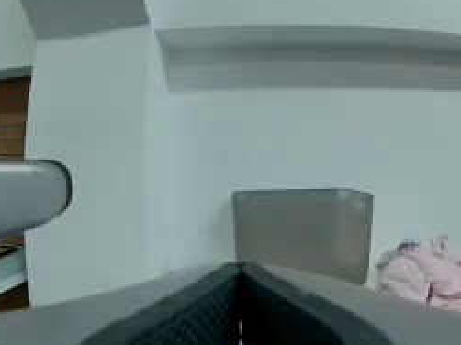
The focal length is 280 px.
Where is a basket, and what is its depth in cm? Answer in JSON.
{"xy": [300, 233], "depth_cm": 63.1}
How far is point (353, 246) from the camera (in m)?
0.63
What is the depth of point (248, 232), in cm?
65.6
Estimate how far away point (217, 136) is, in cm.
88.9
